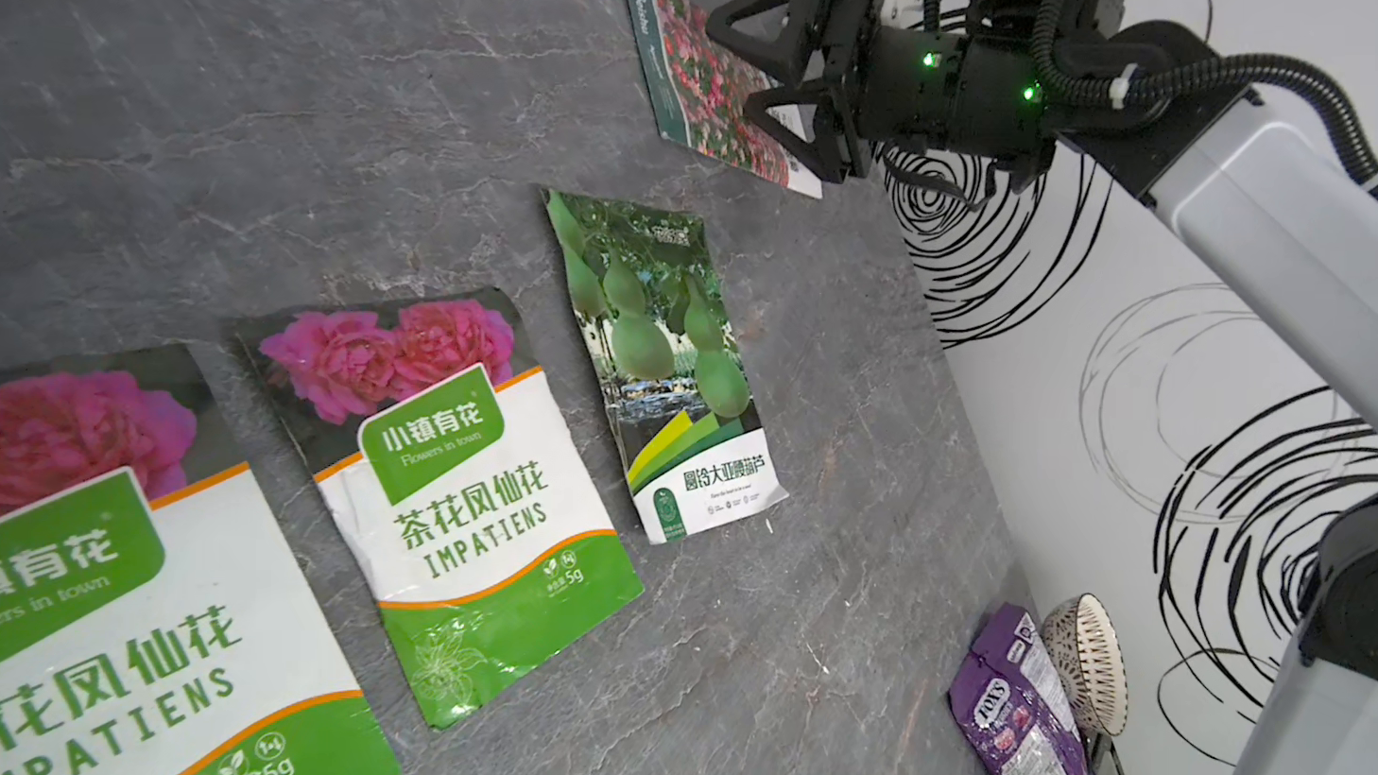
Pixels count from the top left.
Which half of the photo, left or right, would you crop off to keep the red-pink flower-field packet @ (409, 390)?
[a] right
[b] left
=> a
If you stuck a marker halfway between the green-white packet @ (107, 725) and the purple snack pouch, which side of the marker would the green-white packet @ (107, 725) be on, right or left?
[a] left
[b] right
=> a
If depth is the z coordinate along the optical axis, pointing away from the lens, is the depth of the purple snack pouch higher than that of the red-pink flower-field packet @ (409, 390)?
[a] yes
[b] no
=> a
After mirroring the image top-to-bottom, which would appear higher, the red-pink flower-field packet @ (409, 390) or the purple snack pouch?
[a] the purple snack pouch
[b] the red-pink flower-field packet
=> a
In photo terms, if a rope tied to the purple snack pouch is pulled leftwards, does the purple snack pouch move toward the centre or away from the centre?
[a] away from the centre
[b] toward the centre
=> b
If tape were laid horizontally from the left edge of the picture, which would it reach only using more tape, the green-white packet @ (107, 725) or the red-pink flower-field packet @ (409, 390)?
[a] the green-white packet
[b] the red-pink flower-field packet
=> b
